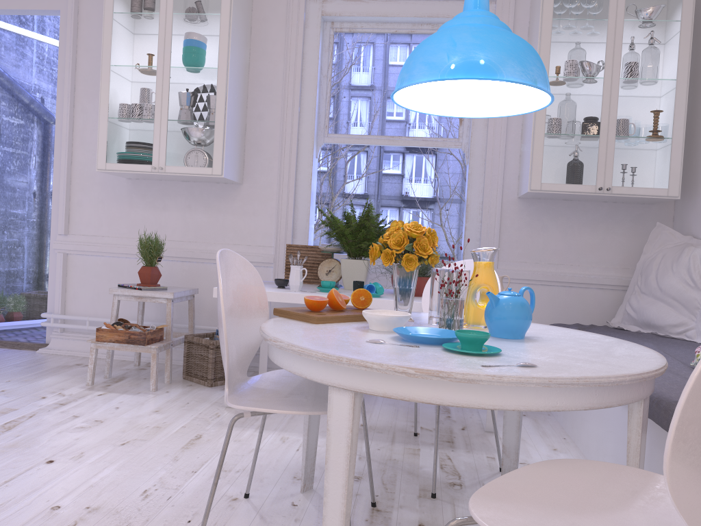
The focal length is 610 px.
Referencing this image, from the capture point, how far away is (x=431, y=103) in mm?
2400

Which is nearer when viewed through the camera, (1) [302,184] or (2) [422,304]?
(2) [422,304]

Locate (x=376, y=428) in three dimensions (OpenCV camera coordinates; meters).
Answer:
(0.13, 0.80, 2.93)

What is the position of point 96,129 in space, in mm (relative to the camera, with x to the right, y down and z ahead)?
(-1750, -916, 4178)

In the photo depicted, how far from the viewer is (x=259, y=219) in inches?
160

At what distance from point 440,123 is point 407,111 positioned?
23cm

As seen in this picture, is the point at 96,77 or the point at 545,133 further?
the point at 96,77

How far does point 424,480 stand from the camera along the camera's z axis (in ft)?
7.56

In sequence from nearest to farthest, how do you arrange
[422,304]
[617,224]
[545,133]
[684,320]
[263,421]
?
[263,421], [422,304], [684,320], [545,133], [617,224]

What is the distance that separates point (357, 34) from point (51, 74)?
2.75 metres

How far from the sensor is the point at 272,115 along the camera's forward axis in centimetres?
402

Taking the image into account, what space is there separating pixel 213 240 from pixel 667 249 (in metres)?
2.81

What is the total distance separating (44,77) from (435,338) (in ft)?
15.7

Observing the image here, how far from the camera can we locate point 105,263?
4192mm

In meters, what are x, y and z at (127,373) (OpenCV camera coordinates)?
(-1.37, 0.68, 3.74)

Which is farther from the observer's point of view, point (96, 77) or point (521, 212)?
point (96, 77)

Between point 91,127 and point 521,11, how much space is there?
2958 millimetres

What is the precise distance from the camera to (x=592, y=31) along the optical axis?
3390 millimetres

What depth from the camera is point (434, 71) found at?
6.38 ft

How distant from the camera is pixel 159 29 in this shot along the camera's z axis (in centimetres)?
369

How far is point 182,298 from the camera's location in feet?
12.2

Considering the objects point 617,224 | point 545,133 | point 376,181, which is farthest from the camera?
point 376,181

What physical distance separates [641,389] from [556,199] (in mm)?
2568
